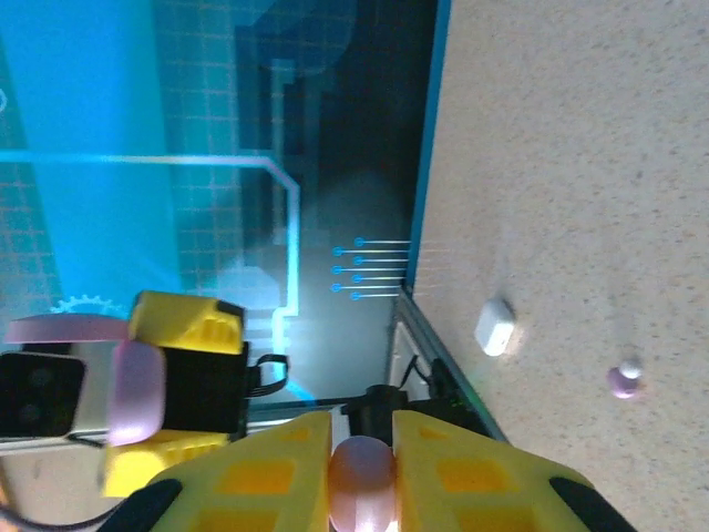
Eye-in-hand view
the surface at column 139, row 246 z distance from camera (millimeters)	721
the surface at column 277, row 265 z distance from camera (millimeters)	780
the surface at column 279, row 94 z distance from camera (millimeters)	668
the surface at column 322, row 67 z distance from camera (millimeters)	663
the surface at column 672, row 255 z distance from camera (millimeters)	272
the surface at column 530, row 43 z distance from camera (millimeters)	416
